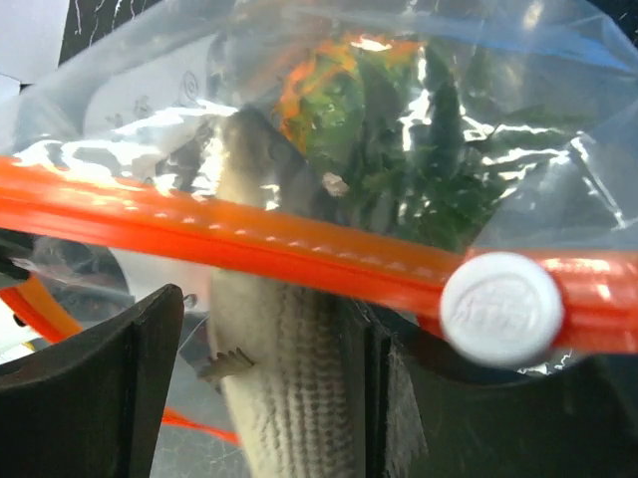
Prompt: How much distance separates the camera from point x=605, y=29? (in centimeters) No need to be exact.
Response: 24 cm

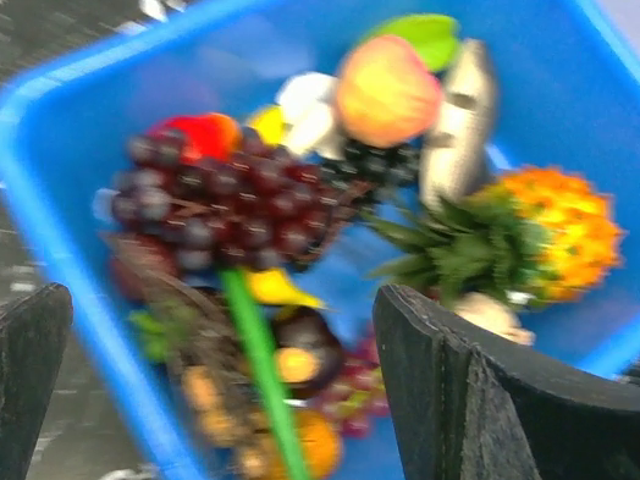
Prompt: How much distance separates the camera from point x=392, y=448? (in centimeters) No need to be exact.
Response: 33 cm

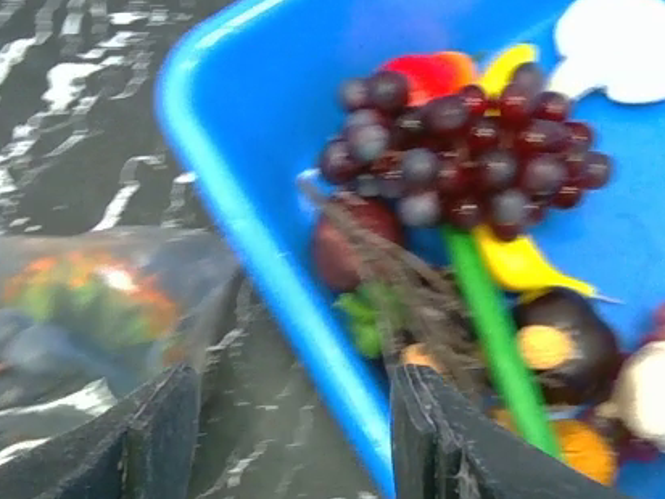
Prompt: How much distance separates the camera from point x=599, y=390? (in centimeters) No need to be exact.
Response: 33 cm

